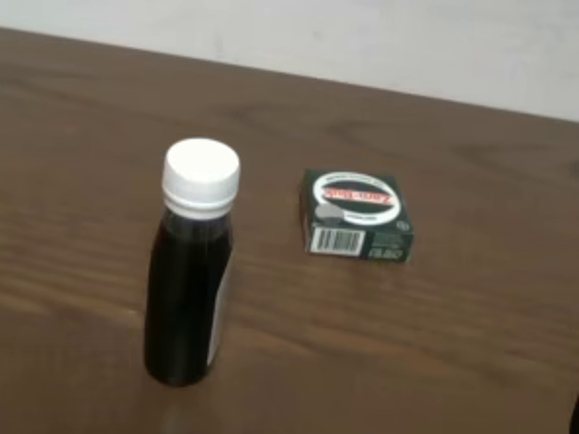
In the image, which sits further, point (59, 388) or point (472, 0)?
point (472, 0)

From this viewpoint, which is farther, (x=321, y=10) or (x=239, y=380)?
(x=321, y=10)

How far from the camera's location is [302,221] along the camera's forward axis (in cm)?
40.7

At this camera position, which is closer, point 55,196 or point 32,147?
point 55,196

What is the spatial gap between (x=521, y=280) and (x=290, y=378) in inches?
7.01

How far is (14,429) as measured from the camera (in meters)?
0.264

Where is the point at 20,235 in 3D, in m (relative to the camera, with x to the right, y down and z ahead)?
(-0.155, 0.011, 0.359)

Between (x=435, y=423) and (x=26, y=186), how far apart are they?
0.909 feet

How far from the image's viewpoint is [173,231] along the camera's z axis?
25.4 cm

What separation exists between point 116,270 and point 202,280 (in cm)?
10.6

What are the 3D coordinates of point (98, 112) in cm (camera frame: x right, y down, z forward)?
(-15.0, -8.2, 48.6)

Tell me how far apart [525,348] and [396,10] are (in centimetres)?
33.3

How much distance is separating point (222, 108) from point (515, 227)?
9.73 inches

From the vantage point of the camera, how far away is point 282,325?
0.340 meters

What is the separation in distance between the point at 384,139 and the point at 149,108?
0.638 feet

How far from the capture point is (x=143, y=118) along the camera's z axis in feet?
1.607

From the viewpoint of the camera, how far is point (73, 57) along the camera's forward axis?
55.6 cm

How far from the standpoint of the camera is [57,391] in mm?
282

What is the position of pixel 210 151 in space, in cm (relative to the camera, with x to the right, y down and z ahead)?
(-3.2, -2.6, 25.2)

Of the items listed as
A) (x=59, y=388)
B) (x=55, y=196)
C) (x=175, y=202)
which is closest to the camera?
(x=175, y=202)

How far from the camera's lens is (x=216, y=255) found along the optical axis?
0.860 feet

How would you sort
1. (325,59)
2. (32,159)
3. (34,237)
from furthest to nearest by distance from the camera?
1. (325,59)
2. (32,159)
3. (34,237)

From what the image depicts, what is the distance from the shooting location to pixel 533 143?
0.571m
